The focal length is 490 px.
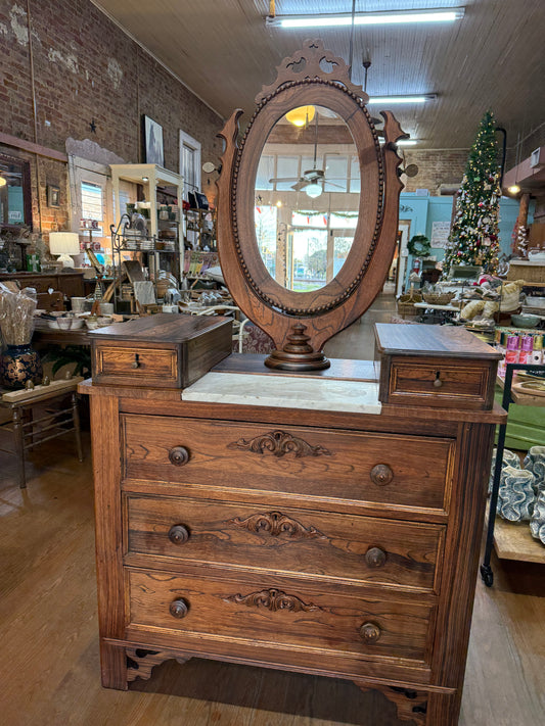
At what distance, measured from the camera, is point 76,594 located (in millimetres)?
2041

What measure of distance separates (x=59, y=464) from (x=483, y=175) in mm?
9135

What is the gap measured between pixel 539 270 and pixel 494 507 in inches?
129

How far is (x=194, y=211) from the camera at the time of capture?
1004 centimetres

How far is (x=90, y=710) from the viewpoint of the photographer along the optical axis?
1528mm

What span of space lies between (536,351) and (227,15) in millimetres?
6326

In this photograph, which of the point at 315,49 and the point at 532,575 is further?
the point at 532,575

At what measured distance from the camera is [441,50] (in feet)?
24.6

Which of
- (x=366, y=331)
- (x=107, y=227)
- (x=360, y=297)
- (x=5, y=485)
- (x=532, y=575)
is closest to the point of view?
(x=360, y=297)

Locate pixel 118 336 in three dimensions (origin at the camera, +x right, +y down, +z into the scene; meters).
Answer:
(-0.42, -0.07, 1.33)

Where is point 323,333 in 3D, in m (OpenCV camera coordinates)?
(0.16, -0.09, 1.58)

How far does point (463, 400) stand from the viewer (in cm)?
123

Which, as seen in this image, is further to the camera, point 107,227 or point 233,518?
point 107,227

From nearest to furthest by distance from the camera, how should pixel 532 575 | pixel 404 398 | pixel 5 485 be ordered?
pixel 404 398 → pixel 532 575 → pixel 5 485

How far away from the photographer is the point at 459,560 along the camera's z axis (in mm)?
1316

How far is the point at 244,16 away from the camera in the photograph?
263 inches

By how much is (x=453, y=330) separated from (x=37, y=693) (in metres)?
1.77

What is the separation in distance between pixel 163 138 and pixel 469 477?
8.94 m

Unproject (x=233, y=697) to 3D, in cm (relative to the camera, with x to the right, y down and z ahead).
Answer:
(-13, 109, 161)

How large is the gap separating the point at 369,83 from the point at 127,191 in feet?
16.6

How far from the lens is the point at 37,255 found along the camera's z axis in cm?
555

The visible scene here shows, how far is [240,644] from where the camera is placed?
1.49 metres

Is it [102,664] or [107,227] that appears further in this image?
[107,227]
